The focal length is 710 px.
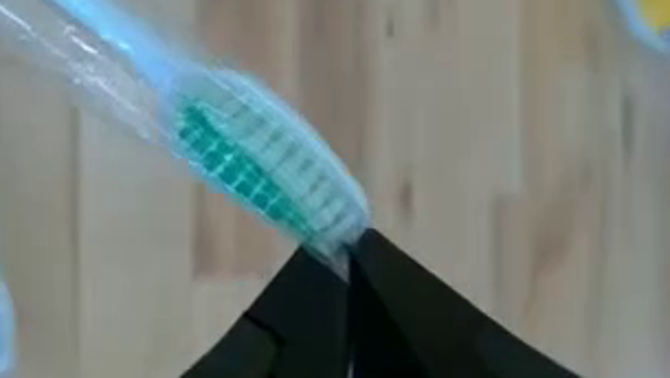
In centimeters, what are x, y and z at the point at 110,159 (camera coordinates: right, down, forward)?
(-8.2, -1.1, 25.4)

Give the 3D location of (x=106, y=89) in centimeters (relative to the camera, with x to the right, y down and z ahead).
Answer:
(-8.3, -3.6, 25.2)

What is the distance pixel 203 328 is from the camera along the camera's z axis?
27.7 centimetres

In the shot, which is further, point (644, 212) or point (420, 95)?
point (644, 212)

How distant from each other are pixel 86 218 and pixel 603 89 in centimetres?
28.3

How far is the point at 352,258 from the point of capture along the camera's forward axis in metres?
0.094

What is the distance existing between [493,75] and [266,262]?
0.148m

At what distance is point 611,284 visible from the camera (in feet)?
1.328

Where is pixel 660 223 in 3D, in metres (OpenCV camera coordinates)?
(0.185, 0.019, 0.426)

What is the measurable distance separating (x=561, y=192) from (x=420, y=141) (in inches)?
3.77

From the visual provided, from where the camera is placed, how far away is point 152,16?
10.20 inches

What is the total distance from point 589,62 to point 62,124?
0.278 m

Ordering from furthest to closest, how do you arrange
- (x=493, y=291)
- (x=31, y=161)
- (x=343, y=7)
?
(x=493, y=291), (x=343, y=7), (x=31, y=161)

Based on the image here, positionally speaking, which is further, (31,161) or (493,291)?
(493,291)

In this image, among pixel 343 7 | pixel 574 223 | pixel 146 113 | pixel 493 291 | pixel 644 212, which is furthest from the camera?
pixel 644 212

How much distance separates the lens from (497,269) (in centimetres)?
35.9

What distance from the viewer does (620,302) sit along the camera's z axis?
410 millimetres

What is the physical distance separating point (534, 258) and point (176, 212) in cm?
19.3

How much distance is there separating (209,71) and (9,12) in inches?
3.00

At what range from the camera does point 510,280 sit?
364 millimetres

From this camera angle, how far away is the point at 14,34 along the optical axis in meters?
0.233

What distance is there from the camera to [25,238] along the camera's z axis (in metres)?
0.240
